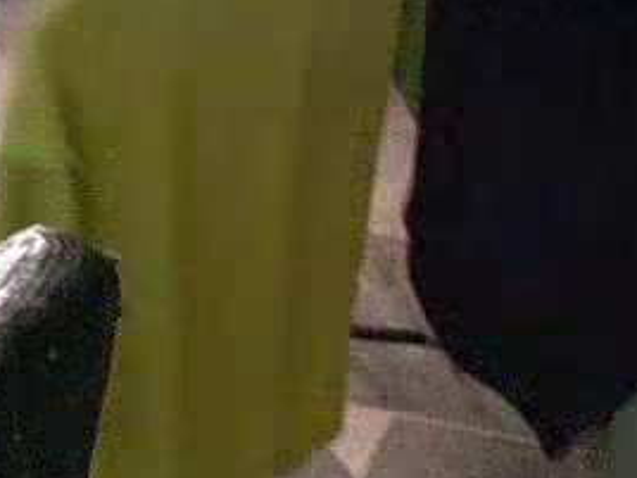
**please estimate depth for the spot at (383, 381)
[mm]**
1100 mm

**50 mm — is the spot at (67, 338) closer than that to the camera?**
no

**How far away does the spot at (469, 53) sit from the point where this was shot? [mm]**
521 mm

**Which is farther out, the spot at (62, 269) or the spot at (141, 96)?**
the spot at (141, 96)

